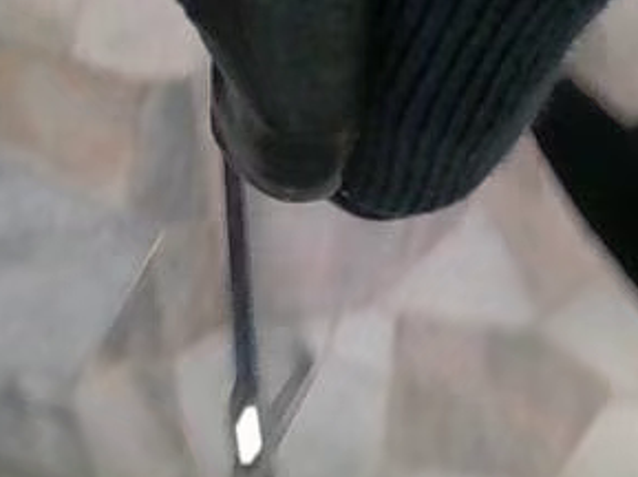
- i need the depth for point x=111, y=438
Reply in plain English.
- Point x=111, y=438 appears at a camera distance of 1.154 m.
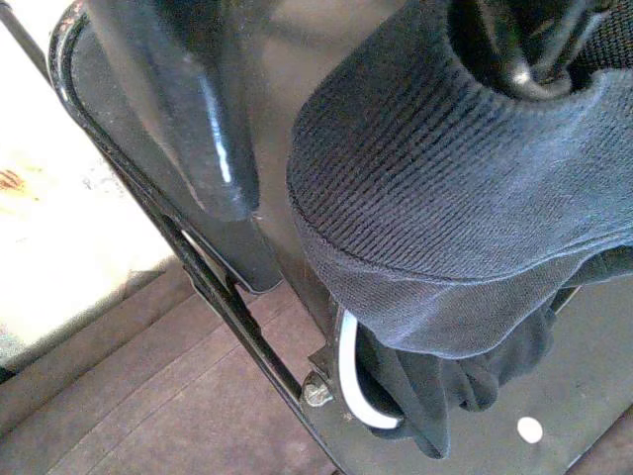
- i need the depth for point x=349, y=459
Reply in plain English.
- Point x=349, y=459 appears at a camera distance of 0.318 m.
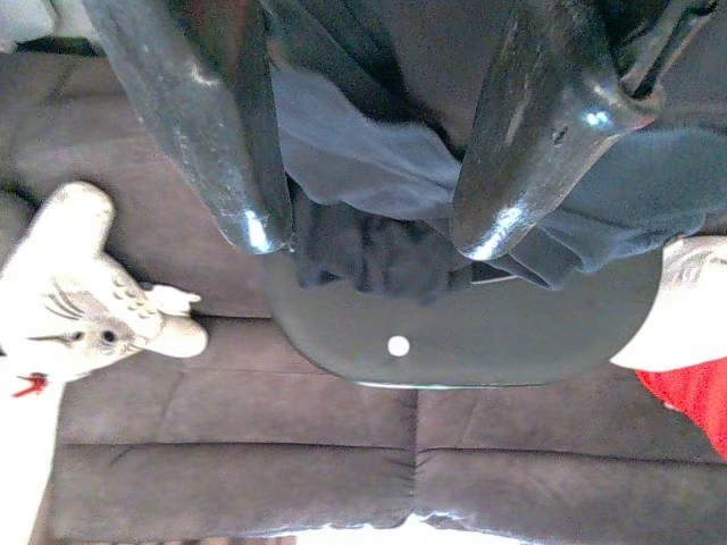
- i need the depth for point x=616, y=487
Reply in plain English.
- Point x=616, y=487 appears at a camera distance of 1.017 m.
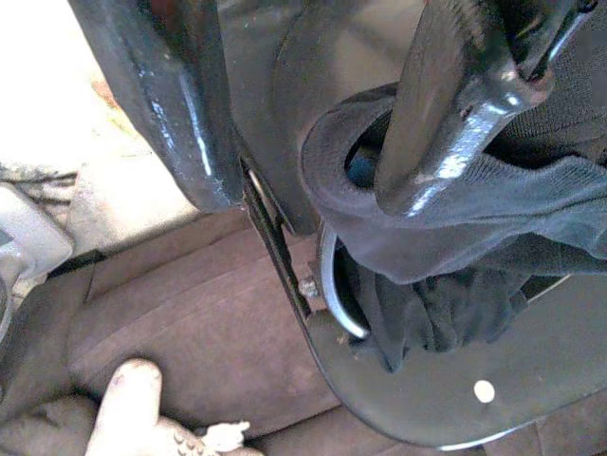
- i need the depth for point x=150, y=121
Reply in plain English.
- Point x=150, y=121 appears at a camera distance of 0.062 m.
